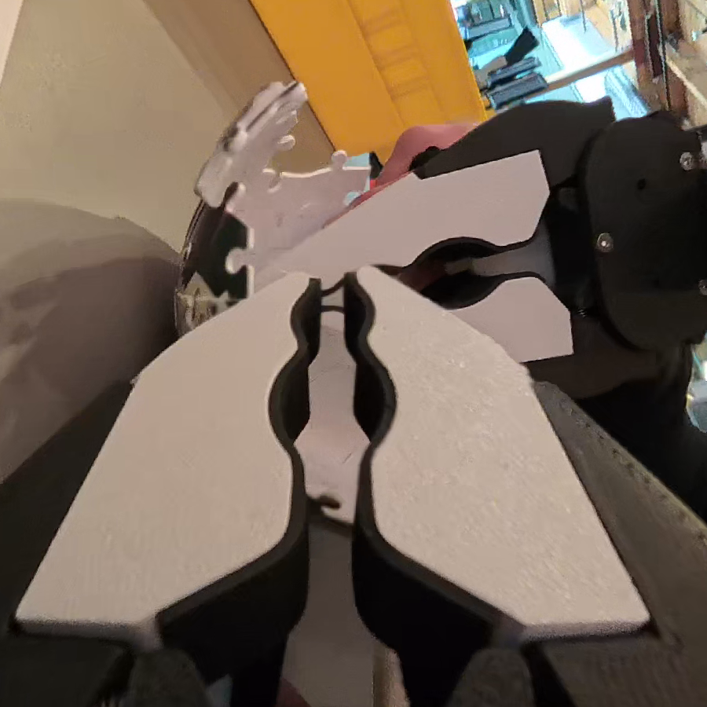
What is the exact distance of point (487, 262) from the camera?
208 mm

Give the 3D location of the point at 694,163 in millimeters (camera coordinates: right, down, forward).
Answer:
(108, -62, 202)

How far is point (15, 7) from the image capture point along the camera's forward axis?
0.518 ft

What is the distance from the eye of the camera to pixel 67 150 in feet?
0.534

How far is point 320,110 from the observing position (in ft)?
1.316

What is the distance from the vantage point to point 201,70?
10.16 inches

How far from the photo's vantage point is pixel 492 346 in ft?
0.337

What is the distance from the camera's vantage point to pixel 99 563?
0.069 metres

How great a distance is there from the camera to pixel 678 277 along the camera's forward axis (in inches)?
7.94

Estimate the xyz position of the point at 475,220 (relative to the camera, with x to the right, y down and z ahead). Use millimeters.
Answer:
(34, -39, 179)

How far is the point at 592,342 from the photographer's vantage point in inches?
7.68

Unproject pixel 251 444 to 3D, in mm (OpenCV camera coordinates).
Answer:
(-14, 12, 84)
